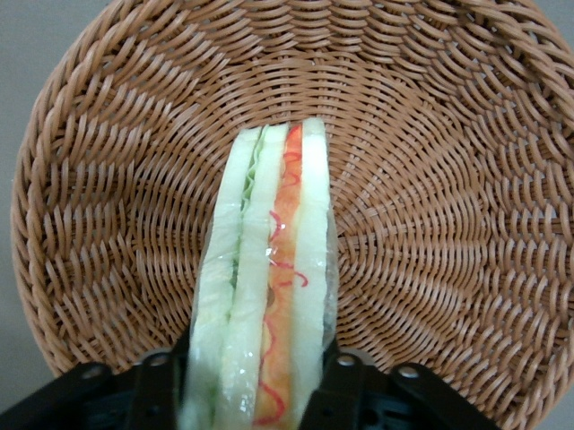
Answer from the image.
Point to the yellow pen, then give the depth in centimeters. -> No yellow pen in view.
Which is nearer to us in this shot, the surface at x=546, y=69 or the surface at x=91, y=396? -> The surface at x=91, y=396.
Distance of the surface at x=110, y=276 from the lens, in centimeters? -> 20.5 centimeters.
What's the range from the camera to the sandwich, in centimeters? -> 12.3 centimeters.
